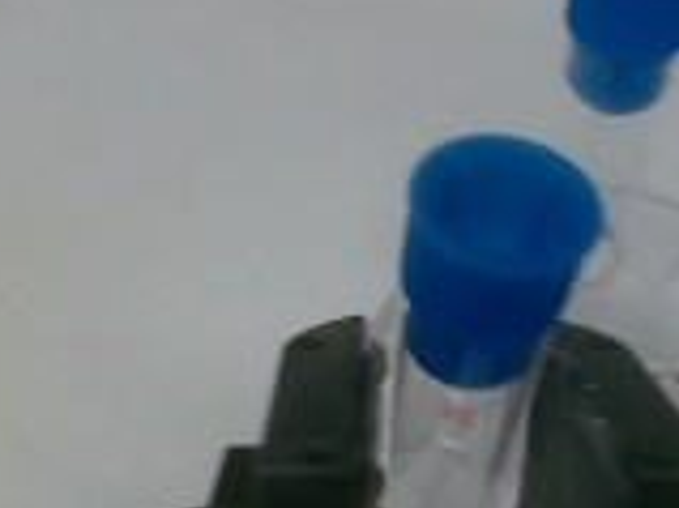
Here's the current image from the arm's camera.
The depth offset of the spot at (121,87) relative to the spot at (617,480) is 8.7 inches.
The camera is separated from the spot at (19,258) by 9.6 inches.
The distance between the camera and the spot at (369,228) comes out to 9.6 inches.
